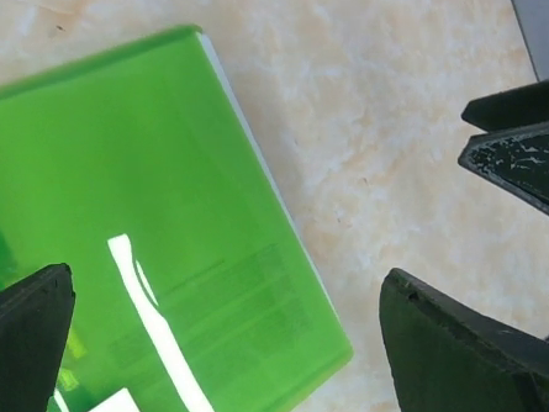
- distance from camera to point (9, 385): 0.103 metres
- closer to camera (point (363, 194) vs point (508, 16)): point (363, 194)
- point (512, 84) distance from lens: 0.667 metres
